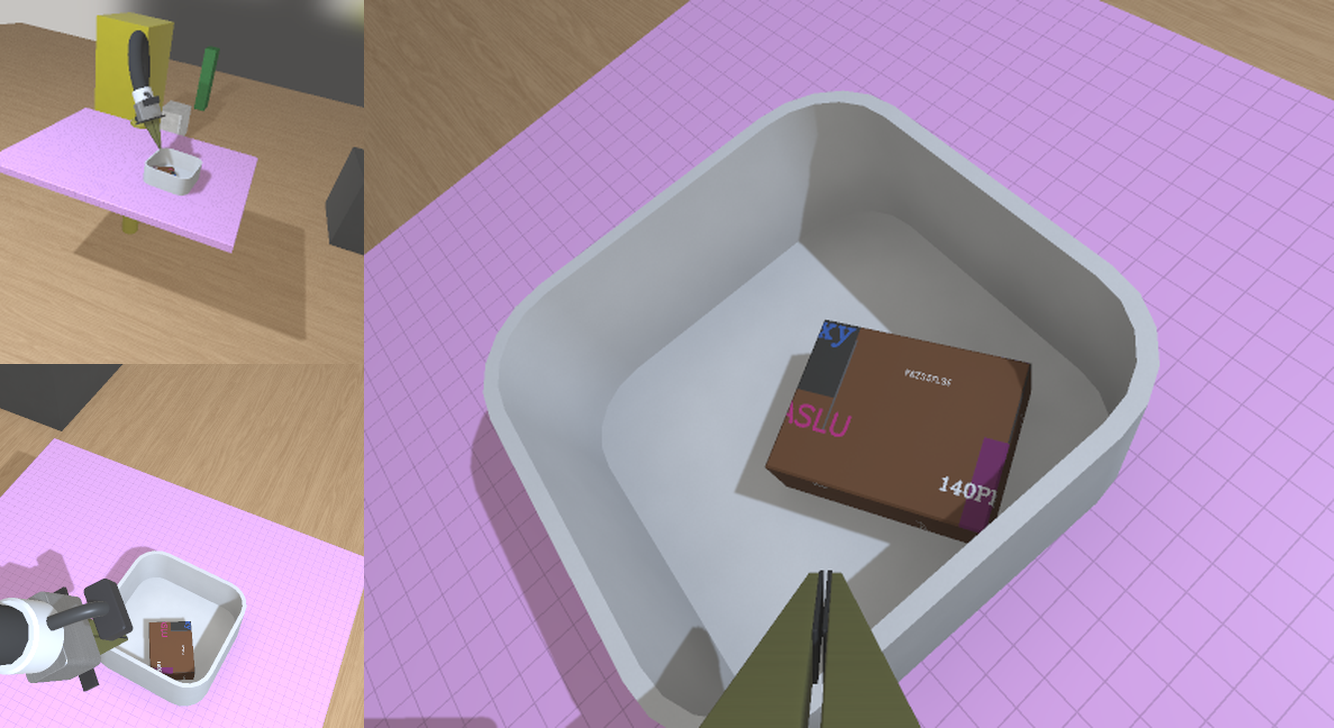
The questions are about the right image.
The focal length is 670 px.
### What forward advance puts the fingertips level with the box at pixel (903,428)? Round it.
3 inches from the fingertips.

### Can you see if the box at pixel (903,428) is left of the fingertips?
no

